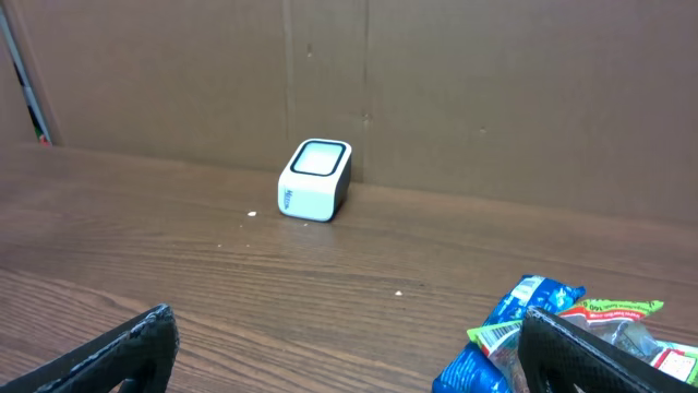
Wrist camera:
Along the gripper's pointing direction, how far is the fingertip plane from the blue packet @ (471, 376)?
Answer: Looks like 114 mm.
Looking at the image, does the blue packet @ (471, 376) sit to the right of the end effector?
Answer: yep
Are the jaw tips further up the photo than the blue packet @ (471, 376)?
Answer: Yep.
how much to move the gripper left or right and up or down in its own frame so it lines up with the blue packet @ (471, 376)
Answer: Move 95 mm right and 164 mm down.
